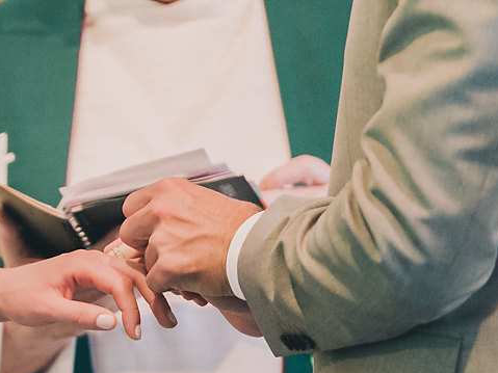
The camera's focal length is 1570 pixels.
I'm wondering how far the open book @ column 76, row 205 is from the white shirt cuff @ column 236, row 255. Approx. 0.28 m
